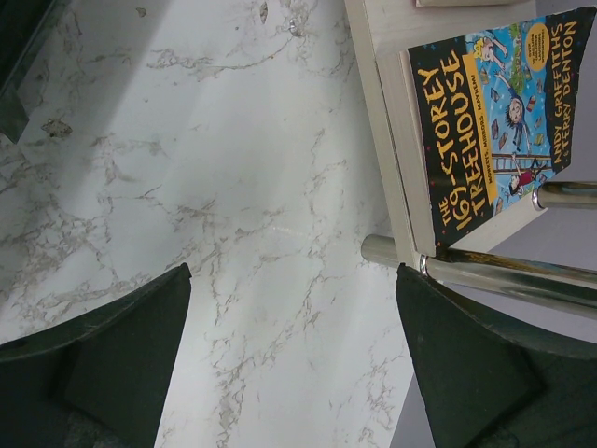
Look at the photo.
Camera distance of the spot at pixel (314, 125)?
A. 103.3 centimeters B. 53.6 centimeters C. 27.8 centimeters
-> C
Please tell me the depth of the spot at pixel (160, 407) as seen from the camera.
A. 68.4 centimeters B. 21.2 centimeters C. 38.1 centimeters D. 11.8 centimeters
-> D
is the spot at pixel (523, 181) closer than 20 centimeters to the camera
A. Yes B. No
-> B
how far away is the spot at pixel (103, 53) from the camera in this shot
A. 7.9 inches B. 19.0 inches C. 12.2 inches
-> A
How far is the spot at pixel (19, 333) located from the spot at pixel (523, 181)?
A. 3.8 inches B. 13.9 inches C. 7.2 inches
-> B
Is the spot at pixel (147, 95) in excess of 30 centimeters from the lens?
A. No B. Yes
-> A
